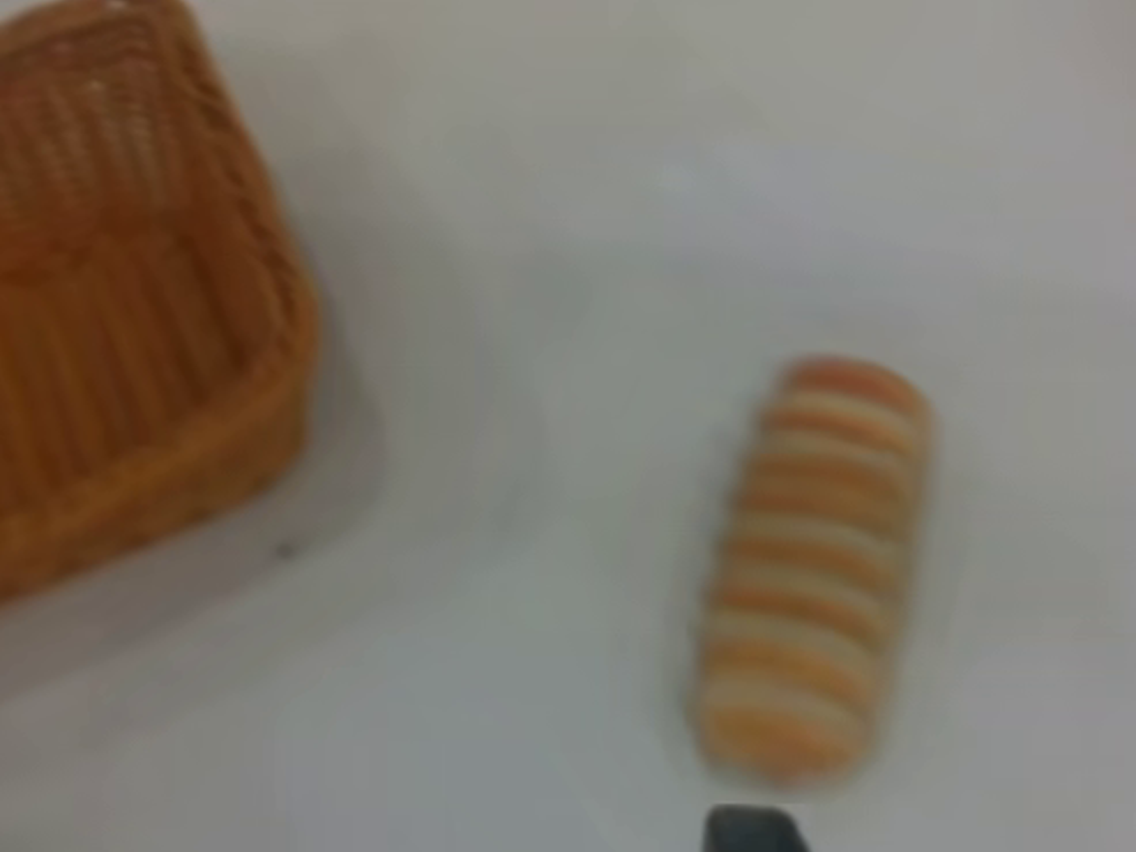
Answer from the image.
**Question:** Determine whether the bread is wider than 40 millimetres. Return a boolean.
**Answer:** True

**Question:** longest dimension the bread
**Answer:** 140 millimetres

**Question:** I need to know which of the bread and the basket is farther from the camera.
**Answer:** The basket

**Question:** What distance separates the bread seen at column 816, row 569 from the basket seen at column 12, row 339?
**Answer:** 325 millimetres

